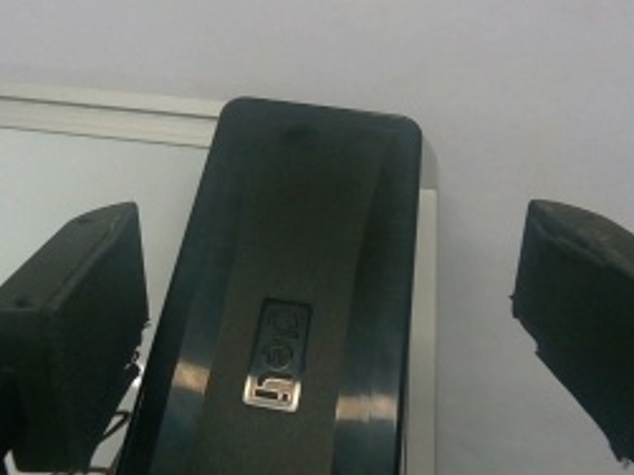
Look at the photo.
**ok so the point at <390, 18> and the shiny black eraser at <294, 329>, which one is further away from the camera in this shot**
The point at <390, 18>

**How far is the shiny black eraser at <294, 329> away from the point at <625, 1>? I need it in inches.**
Roughly 8.0 in

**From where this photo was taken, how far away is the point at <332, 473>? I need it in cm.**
Roughly 9.7 cm

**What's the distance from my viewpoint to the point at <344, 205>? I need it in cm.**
Roughly 12.3 cm

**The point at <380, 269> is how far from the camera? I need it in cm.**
Roughly 11.6 cm

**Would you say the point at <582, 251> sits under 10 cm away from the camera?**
Yep

